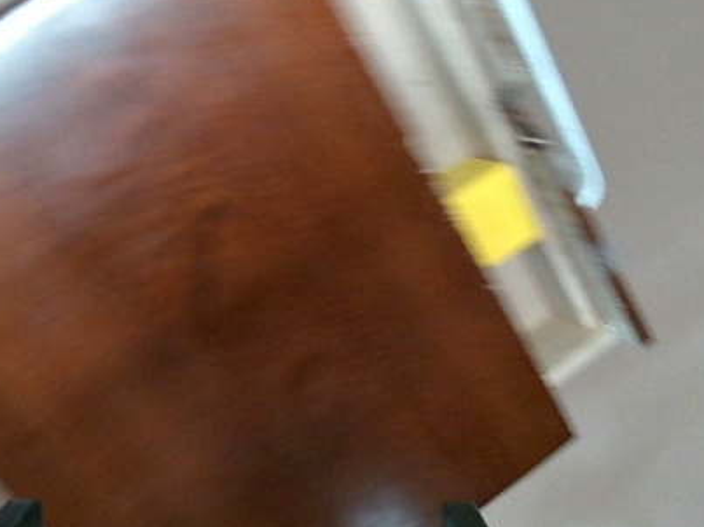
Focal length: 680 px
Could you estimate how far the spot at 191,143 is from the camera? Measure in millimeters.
Looks like 292 mm.

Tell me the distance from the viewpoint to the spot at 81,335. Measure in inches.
11.6 in, roughly.

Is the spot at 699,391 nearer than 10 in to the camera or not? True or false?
False.

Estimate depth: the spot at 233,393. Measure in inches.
Close to 12.8 in.

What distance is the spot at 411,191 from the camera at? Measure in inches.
Roughly 13.0 in.

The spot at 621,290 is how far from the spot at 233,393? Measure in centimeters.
The distance is about 24.2 cm.

